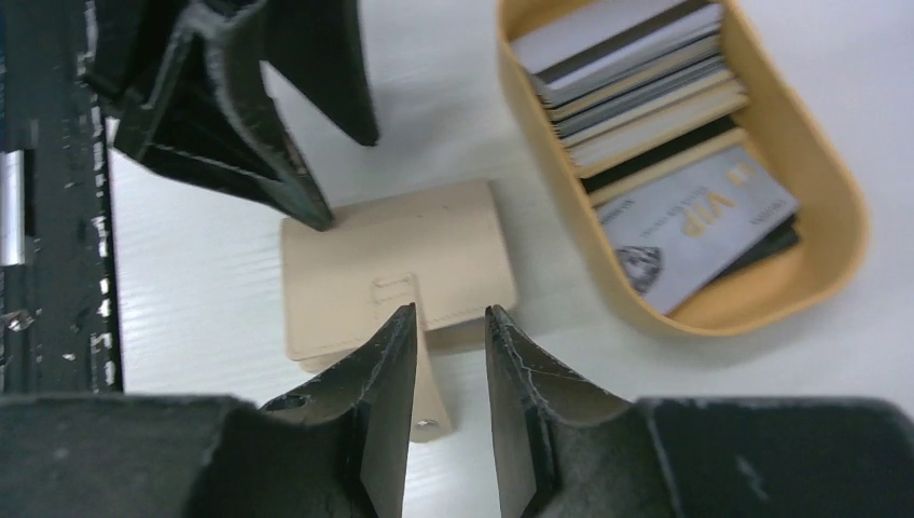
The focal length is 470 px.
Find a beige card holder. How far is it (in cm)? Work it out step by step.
Location: (411, 250)
Endpoints: (287, 344), (515, 297)
Size in the image = √((515 - 287)² + (344 - 297)²) = 233 px
Physical size ≈ 10.2 cm
Distance = focal length × physical size / size in the image = 470 × 10.2 / 233 = 20.6 cm
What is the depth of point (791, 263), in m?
0.209
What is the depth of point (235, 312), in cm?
23.7
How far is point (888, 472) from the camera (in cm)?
3.1
